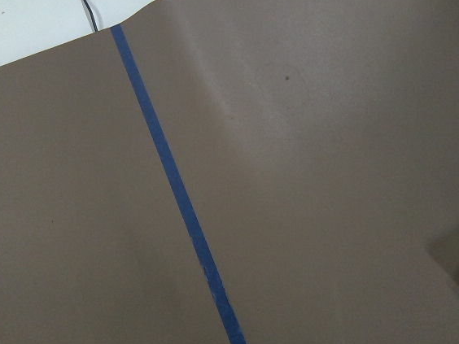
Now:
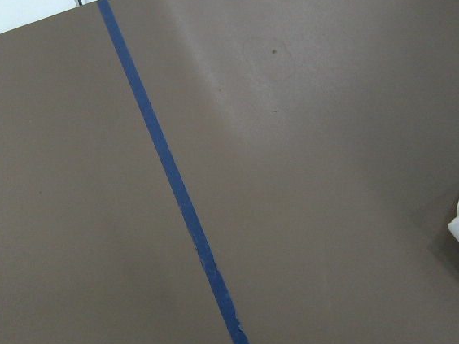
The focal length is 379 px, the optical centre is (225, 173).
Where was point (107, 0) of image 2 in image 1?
[120, 26]
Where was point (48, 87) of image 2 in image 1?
[62, 114]
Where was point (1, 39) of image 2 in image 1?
[16, 66]
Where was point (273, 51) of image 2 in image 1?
[287, 78]
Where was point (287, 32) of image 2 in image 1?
[301, 57]
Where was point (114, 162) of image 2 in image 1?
[126, 191]
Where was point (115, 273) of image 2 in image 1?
[125, 305]
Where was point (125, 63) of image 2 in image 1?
[138, 90]
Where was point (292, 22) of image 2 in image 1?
[306, 47]
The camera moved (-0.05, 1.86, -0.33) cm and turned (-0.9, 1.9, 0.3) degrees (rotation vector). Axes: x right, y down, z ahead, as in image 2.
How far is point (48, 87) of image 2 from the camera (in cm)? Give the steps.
Same point in image 1: (62, 114)
Lens distortion: small
Corrected for the turn = (62, 114) rotated by (0.9, -1.9, -0.3) degrees = (46, 108)
Disparity in y = 108 - 87 = 21 px
Pixels from centre = 108 - 173 = -65 px
Depth = (focal length * move down - pixels from centre * move ahead) / disparity = (379 * 1.86 - (-65) * (-0.33)) / 21 = (704.94 - 21.45) / 21 = 683.49 / 21 = 32.5 cm
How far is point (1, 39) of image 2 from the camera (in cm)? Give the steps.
Same point in image 1: (16, 66)
Lens distortion: small
Corrected for the turn = (16, 66) rotated by (0.9, -1.9, -0.3) degrees = (-2, 59)
Disparity in y = 59 - 39 = 20 px
Pixels from centre = 59 - 173 = -114 px
Depth = (focal length * move down - pixels from centre * move ahead) / disparity = (379 * 1.86 - (-114) * (-0.33)) / 20 = (704.94 - 37.62) / 20 = 667.32 / 20 = 33.4 cm
